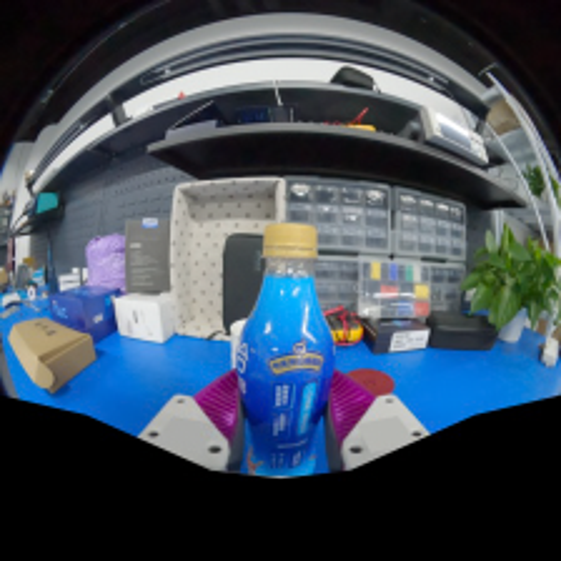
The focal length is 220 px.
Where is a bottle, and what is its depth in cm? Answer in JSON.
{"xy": [284, 361], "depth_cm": 9.4}
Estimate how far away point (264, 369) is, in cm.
9.5
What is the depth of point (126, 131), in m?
0.501
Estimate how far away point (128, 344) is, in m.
0.380
